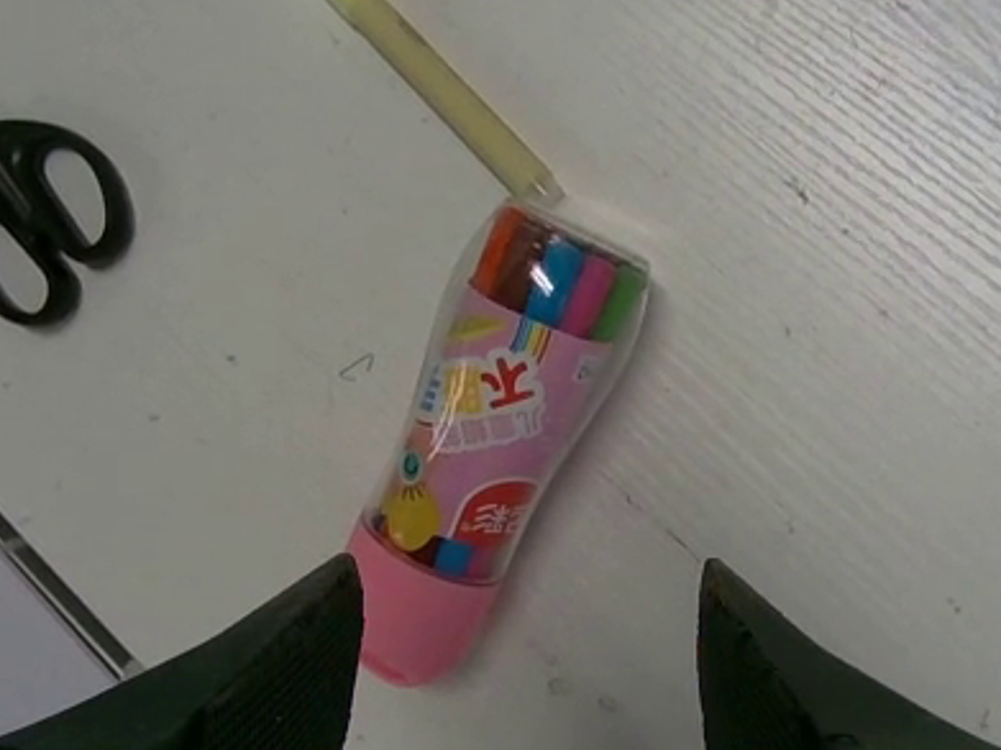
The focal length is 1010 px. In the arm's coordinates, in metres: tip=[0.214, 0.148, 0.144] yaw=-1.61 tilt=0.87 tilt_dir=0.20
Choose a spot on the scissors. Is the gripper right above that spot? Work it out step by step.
Scissors: pixel (1, 185)
Spot straight below the gripper: (680, 506)
Offset right in the picture ≈ -0.224 m
Offset up in the picture ≈ 0.099 m
Picture right, in the arm's axes = (cos(yaw), sin(yaw)) = (cos(-1.61), sin(-1.61)) = (-0.039, -0.999)
Picture up, in the arm's axes = (-sin(yaw), cos(yaw)) = (0.999, -0.039)
Move = offset right × picture right + offset up × picture up = -0.224 × (-0.039, -0.999) + 0.099 × (0.999, -0.039) = (0.108, 0.220) m
Target = tip + move = (0.214, 0.148) + (0.108, 0.220) = (0.322, 0.368) m
Distance to move = √(0.108² + 0.220²) = 0.245 m
Lined up (within 0.02 m)? 0.245 ≥ 0.02, so no
